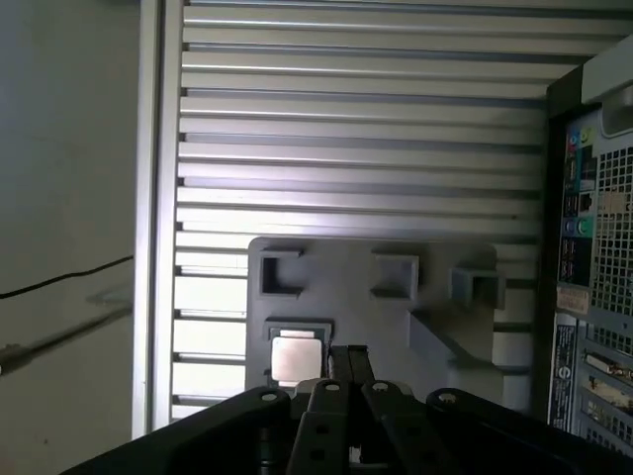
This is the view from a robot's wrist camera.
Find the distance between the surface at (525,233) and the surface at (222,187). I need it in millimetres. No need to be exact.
~272 mm
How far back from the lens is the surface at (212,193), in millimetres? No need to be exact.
~349 mm
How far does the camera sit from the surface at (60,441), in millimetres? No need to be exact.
~1251 mm
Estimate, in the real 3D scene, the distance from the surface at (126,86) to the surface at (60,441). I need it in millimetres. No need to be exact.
~1152 mm
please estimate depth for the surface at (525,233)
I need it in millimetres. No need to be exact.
~344 mm
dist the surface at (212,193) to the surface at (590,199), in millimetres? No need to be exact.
~305 mm
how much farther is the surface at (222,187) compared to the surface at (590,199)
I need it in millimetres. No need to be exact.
~60 mm
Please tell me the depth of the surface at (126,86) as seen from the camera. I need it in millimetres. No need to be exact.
~1194 mm
